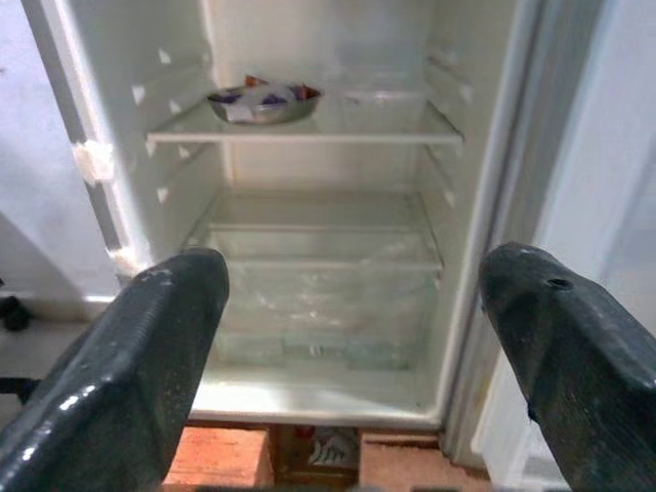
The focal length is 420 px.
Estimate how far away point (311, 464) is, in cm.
78.4
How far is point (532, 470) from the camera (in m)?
0.433
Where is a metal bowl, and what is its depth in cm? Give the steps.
Location: (265, 100)
Edges: (208, 100), (318, 100)
Size in pixels = 318 - 208 = 110 px
Physical size ≈ 13.7 cm
Depth = focal length × physical size / size in pixels = 420 × 13.7 / 110 = 52.3 cm
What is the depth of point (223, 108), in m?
0.498
